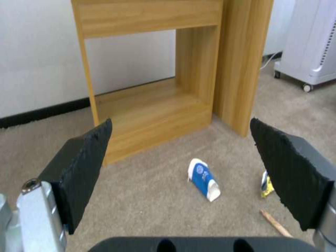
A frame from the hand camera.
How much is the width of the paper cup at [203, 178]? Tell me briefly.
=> Approximately 7.1 centimetres.
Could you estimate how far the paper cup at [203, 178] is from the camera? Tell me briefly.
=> Maybe 58.2 centimetres.
